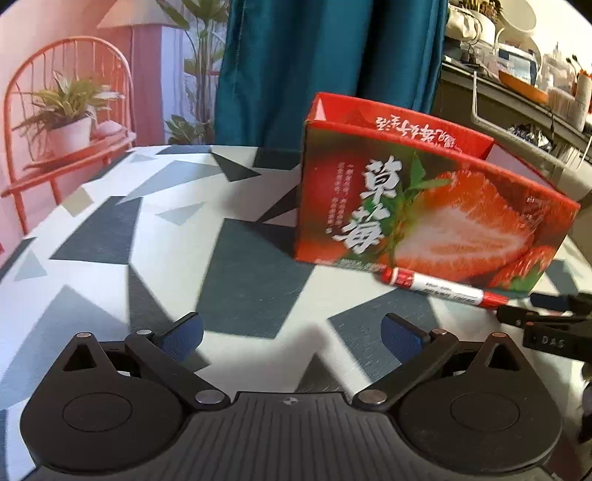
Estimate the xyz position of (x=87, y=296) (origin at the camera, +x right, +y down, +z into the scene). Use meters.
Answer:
(-0.178, 0.040, 0.191)

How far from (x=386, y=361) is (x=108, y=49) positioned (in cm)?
90.2

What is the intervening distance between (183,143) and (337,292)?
34.87 inches

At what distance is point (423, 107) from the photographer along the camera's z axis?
504 mm

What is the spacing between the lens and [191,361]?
6.58 inches

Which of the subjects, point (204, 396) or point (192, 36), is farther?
point (192, 36)

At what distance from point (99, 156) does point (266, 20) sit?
0.61 m

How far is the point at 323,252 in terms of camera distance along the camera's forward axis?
0.25m

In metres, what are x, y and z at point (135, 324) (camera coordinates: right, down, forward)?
(-0.118, 0.056, 0.181)

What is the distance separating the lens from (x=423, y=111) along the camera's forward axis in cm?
51.0

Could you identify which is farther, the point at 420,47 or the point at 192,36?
the point at 192,36

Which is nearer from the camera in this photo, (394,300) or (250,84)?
(394,300)

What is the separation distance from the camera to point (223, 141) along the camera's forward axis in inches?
19.96

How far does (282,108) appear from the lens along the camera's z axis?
45.6cm

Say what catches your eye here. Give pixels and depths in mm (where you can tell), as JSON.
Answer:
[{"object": "red open-top box", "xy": [426, 207], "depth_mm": 203}, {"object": "teal curtain", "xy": [315, 56], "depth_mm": 372}, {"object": "red cap", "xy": [403, 278], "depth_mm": 234}, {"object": "patterned table", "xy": [148, 229], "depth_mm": 271}, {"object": "red wire chair", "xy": [70, 122]}]

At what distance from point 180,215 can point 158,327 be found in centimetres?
15.4

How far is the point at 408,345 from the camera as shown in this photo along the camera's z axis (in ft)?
0.35

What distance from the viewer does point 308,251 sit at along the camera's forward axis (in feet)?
0.81
